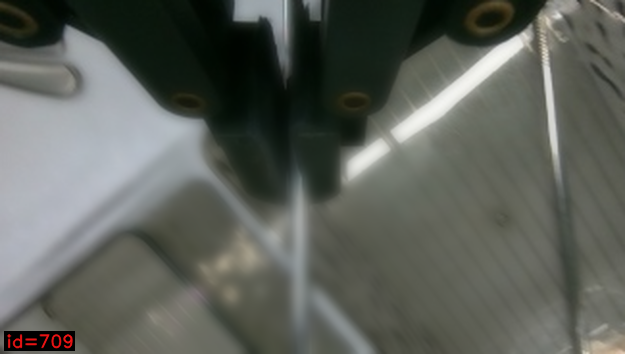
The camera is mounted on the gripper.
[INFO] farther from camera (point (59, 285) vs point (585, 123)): point (59, 285)
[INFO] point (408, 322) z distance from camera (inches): 9.0
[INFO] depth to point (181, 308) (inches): 10.5
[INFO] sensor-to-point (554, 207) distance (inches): 8.7
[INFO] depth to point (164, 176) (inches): 9.5
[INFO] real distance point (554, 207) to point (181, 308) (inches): 9.1
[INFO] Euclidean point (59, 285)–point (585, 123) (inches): 12.8
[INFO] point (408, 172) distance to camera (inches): 8.9
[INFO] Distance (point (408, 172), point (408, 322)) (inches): 3.3
